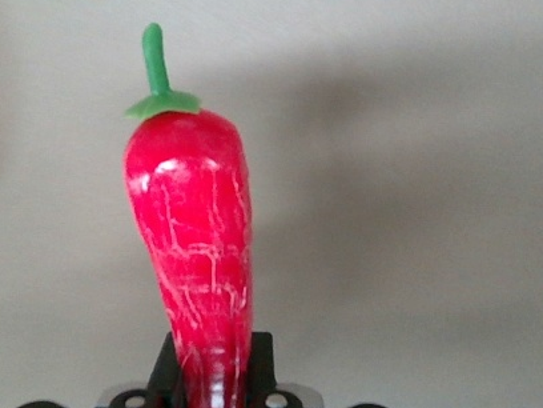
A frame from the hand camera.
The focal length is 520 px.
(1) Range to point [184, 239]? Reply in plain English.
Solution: The distance between the lens and point [184, 239] is 11.6 cm.
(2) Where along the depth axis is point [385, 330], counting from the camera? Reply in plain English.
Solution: The camera is separated from point [385, 330] by 29.0 cm.
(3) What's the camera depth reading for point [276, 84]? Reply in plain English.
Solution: From the look of it, point [276, 84] is 24.7 cm from the camera.
